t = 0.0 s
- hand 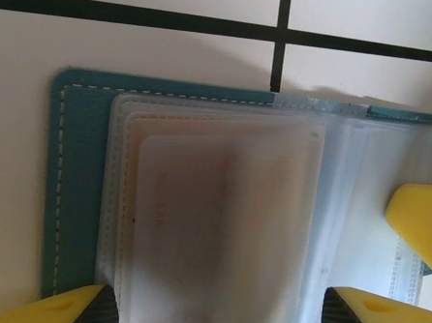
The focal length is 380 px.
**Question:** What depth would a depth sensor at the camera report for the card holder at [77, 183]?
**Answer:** 8.7 centimetres

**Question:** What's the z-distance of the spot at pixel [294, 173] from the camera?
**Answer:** 11.5 centimetres

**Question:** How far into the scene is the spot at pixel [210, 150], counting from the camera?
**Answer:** 9.8 centimetres

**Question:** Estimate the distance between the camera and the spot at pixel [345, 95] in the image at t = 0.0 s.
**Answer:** 12.7 centimetres

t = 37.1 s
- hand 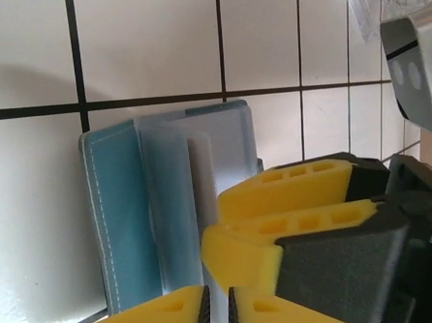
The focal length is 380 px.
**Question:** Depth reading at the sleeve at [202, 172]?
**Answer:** 16.2 centimetres

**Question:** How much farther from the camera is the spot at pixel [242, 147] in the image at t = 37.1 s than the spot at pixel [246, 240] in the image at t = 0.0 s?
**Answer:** 14.4 centimetres

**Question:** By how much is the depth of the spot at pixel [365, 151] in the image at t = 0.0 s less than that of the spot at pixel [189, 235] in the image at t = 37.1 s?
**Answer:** 4.2 centimetres

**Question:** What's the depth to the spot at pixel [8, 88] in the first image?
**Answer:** 7.6 centimetres

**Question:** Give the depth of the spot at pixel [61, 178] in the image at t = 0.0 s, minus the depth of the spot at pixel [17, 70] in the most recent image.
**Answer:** -6.5 centimetres

